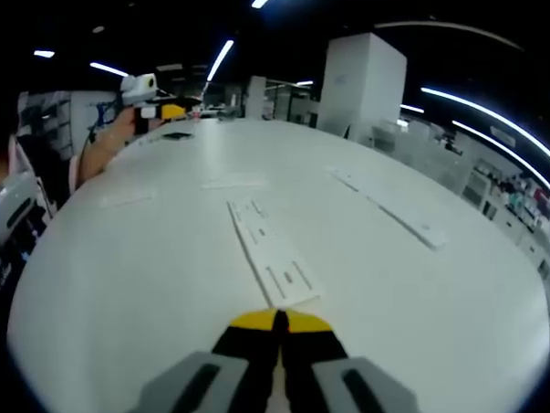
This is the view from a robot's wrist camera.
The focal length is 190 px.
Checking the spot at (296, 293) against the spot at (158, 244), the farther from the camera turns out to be the spot at (158, 244).
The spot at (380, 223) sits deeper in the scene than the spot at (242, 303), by 12.1 centimeters.
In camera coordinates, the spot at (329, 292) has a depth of 13.6 centimeters.
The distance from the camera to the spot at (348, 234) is 21.0 centimeters.
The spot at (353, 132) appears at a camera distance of 260.2 centimeters.
